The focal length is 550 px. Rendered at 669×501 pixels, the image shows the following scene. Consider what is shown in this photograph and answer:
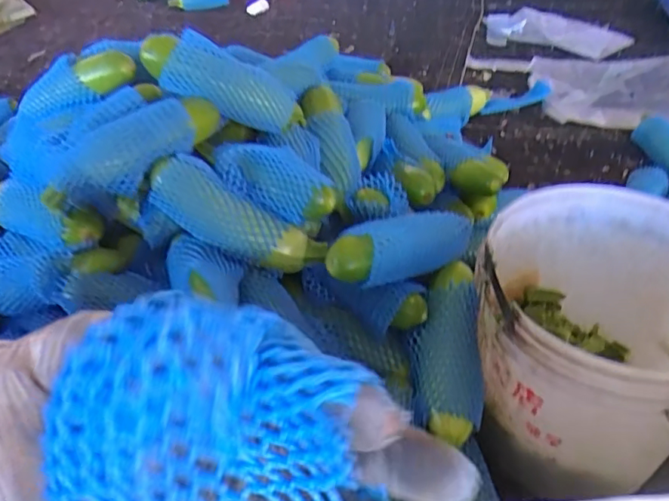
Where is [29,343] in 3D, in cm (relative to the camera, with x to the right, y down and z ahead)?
(-10.2, 3.1, 18.3)

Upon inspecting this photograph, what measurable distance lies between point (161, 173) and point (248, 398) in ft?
1.567

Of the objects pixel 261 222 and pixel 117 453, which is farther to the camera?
pixel 261 222

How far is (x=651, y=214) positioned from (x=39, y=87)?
0.805 metres

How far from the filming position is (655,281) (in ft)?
2.088

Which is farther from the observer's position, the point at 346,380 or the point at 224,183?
the point at 224,183

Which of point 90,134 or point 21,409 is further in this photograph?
point 90,134

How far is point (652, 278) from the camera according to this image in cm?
63.6

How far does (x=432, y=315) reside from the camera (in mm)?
602

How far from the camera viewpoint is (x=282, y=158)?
2.005ft

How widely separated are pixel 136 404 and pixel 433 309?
47.9 cm

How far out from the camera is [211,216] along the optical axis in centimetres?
60.4

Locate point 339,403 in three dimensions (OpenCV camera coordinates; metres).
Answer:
(0.001, 0.041, 0.147)

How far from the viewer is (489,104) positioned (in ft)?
4.050

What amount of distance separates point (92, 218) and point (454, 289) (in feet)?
1.424

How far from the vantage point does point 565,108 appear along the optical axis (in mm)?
1231

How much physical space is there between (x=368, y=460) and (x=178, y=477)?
0.058 metres

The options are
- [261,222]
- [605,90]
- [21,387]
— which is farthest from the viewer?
[605,90]

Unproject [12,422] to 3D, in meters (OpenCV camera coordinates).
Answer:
(-0.106, 0.057, 0.181)

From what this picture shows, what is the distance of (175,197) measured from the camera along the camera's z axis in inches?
23.71

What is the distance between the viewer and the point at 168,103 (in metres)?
0.629

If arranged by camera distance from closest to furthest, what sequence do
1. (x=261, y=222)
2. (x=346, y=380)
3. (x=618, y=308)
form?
(x=346, y=380)
(x=261, y=222)
(x=618, y=308)
